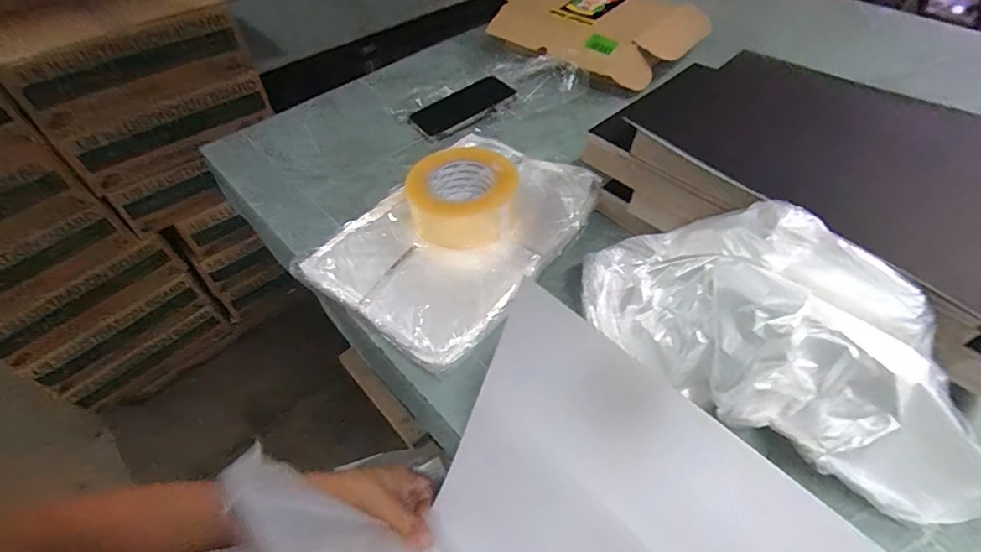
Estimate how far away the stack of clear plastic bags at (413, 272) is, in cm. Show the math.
Edges: (378, 331), (581, 167)
True size ~ 31.5 cm
Apparent size = sqrt((581 - 378)**2 + (331 - 167)**2) = 261 px
Focal length ~ 470 px
Depth = focal length * true size / apparent size = 470 * 31.5 / 261 = 56.7 cm
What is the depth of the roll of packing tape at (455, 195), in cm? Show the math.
Edges: (403, 190), (517, 190)
True size ~ 13.7 cm
Apparent size = 517 - 403 = 114 px
Depth = focal length * true size / apparent size = 470 * 13.7 / 114 = 56.5 cm
